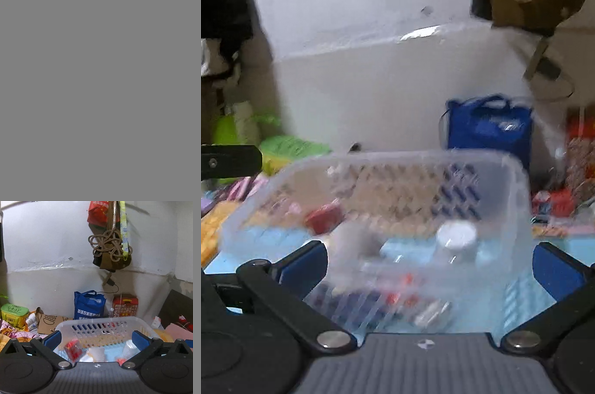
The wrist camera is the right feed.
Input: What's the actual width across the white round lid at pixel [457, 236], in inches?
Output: 1.6 in.
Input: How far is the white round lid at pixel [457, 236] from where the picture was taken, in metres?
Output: 0.304 m.
